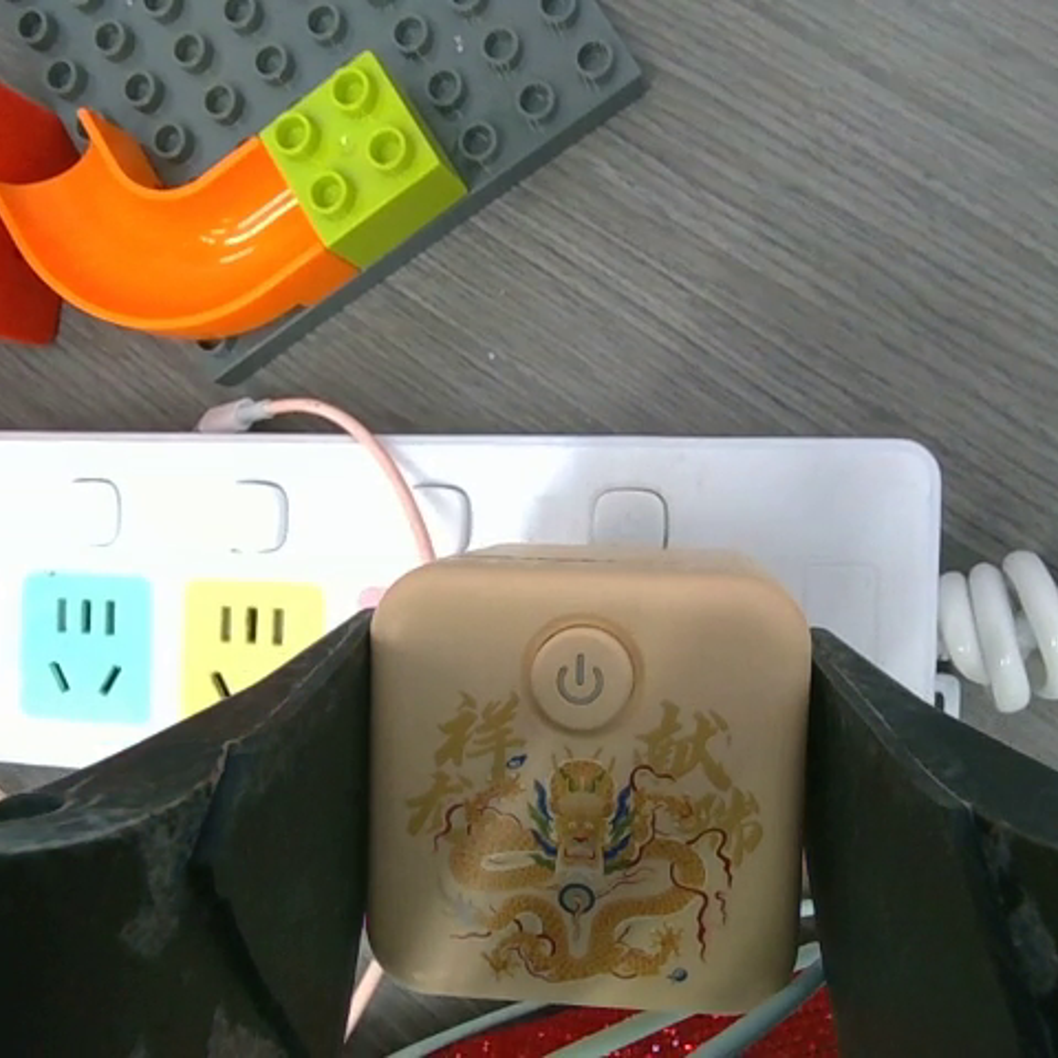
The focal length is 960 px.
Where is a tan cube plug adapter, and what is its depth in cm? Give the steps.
Pixel: (591, 671)
Endpoints: (372, 770), (800, 784)
Apparent size = sqrt((800 - 372)**2 + (784 - 770)**2) = 428 px
Physical size ~ 5.4 cm
Depth = focal length * physical size / apparent size = 960 * 5.4 / 428 = 12.1 cm
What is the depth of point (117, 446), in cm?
21.6
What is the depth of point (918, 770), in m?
0.09
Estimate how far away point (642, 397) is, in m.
0.23
